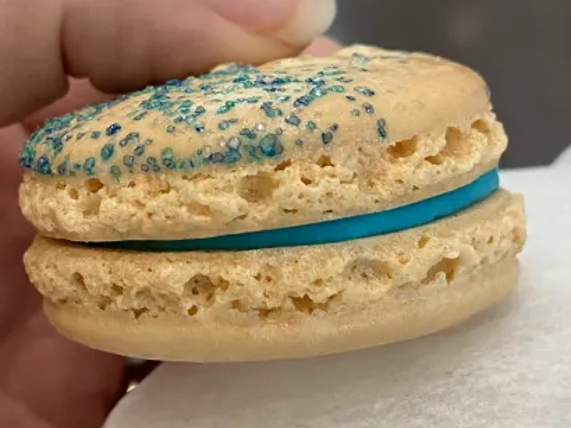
Q1. What's the range from the camera to the macaron bottom shell at (282, 293)? (in cm) Use a full sentence.
A1. Judging by eye, the macaron bottom shell at (282, 293) is 15.2 centimeters from the camera.

Q2. Tell me the distance between the camera and the blue frosting filling. (in cm) Use a full sentence.
A2. The camera is separated from the blue frosting filling by 15.3 centimeters.

Q3. Please verify whether the lens is less than 30 centimeters from the macaron top shell at (259, 148).
A3. yes

Q4. What's the as-the-crow-flies distance from the macaron bottom shell at (282, 293) to the macaron top shell at (259, 148)? (in cm) Use a full sentence.
A4. From the macaron bottom shell at (282, 293) to the macaron top shell at (259, 148) it is 1.4 centimeters.

Q5. Pixel (418, 198) is how far from the camera? (in cm) Use a full sentence.
A5. In this image, the depth of pixel (418, 198) is roughly 15.5 centimeters.

